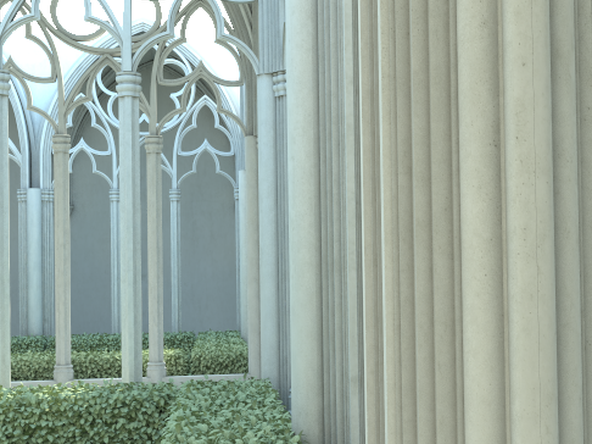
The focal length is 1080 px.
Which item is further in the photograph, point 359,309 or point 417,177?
point 359,309

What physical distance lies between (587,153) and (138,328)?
8.79 meters

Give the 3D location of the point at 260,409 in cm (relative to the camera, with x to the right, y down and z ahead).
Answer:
(-27, 142, 823)

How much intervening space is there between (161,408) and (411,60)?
770 cm

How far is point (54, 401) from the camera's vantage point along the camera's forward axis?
1012cm

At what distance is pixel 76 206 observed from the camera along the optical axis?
93.3 feet

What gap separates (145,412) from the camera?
10.3 meters

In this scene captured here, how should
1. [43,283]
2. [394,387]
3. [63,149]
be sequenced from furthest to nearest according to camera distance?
[43,283]
[63,149]
[394,387]

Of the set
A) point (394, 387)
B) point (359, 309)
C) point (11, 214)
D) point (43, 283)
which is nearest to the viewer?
point (394, 387)

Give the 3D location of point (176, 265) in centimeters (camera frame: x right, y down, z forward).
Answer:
(-262, 96, 2431)

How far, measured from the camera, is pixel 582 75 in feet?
9.73

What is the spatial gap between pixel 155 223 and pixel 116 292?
863 centimetres

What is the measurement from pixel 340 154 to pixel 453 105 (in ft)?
12.2

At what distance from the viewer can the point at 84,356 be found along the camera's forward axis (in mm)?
16190

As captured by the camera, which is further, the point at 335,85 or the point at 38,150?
the point at 38,150

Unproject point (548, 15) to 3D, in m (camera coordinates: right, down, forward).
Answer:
(0.66, -0.54, 2.79)

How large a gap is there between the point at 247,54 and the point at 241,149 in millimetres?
12496

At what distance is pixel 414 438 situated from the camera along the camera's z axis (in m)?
2.94

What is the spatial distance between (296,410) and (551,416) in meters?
4.13

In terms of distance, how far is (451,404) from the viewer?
2.88 m

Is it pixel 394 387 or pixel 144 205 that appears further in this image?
pixel 144 205

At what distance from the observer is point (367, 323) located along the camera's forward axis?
3396mm

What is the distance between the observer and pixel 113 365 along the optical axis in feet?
53.8
